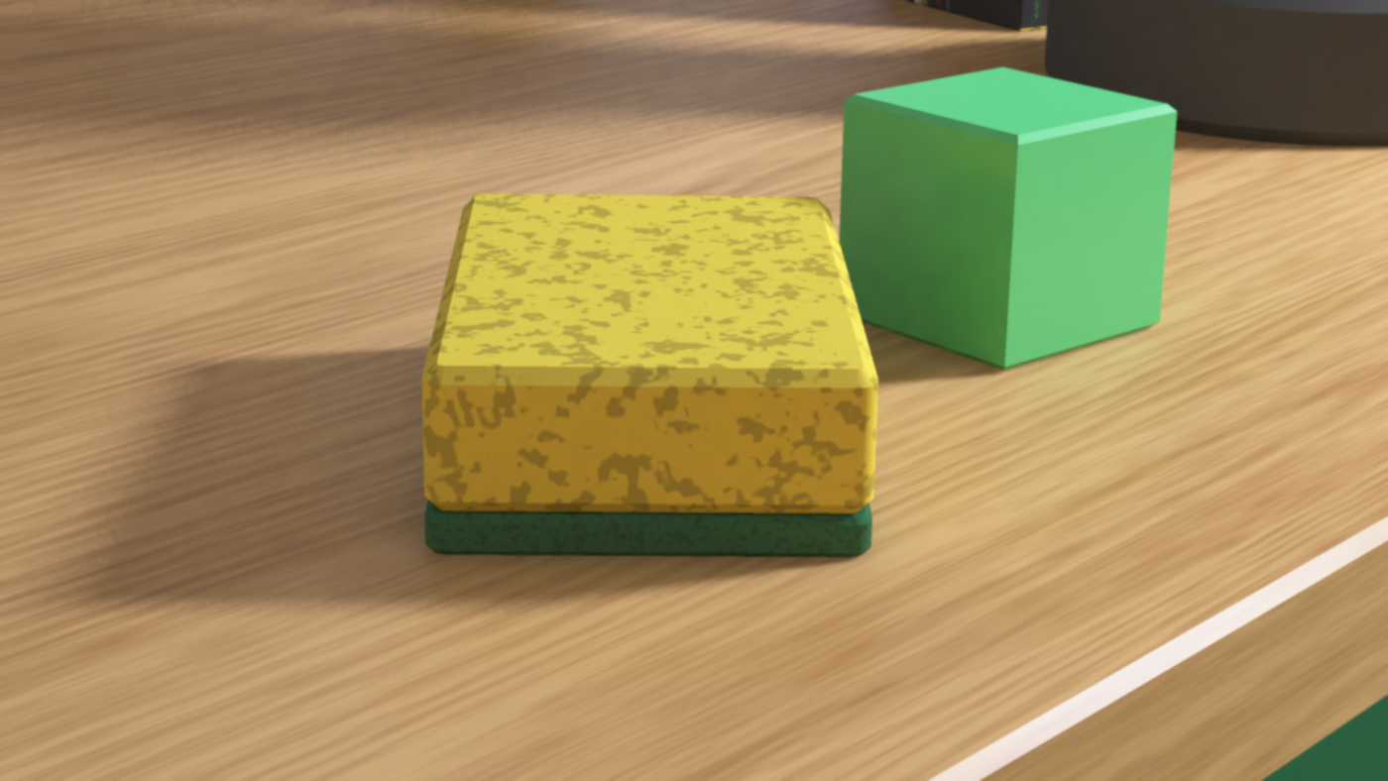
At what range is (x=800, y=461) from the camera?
0.334 meters

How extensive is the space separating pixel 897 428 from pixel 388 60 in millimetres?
290

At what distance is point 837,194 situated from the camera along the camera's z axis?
523 mm

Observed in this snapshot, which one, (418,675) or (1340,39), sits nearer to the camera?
(418,675)

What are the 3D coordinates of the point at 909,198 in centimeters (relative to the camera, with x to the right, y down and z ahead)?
(3.6, -3.2, 42.3)

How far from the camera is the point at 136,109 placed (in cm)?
58.6

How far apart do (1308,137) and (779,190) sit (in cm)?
12.9

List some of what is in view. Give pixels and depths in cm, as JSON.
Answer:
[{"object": "sponge", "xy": [648, 382], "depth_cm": 33.1}]

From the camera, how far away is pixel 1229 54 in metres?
0.567

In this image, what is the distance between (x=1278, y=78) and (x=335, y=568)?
1.004ft

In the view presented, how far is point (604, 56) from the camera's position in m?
0.652

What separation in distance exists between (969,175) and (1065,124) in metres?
0.018

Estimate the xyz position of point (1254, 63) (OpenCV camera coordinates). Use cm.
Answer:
(12.6, -7.3, 56.5)

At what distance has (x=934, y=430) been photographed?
0.388m

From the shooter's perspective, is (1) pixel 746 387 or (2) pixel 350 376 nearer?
(1) pixel 746 387

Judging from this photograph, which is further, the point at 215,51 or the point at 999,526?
the point at 215,51

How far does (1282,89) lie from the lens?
56.5cm

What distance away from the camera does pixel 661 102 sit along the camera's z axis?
60.2 centimetres
